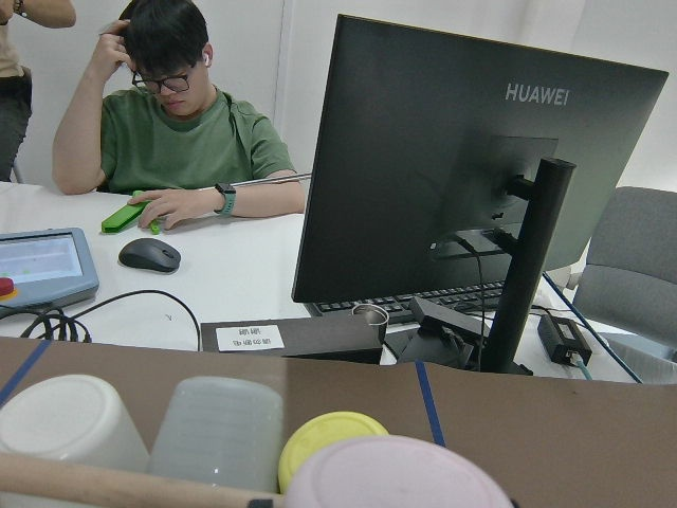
**Question:** What's the camera's distance to the person located at (170, 138), in inches?
**Answer:** 48 in

**Question:** The spot at pixel (131, 223) vs the spot at pixel (273, 428): how much deeper into the scene is the first, in inches?
**Answer:** 30 in

**Question:** What's the camera's distance to the monitor located at (476, 159), in inches?
**Answer:** 23 in

**Question:** which of the spot at pixel (330, 78) and the spot at pixel (346, 344) does the camera see from farther away
**Answer:** The spot at pixel (346, 344)

**Question:** How far does the camera sit from the spot at pixel (65, 142), in inches?
**Answer:** 41 in

**Question:** How much distance separates the camera from the spot at pixel (5, 197), in inches?
**Answer:** 41 in

**Question:** What's the depth to the spot at pixel (346, 439), in inches?
**Answer:** 6 in

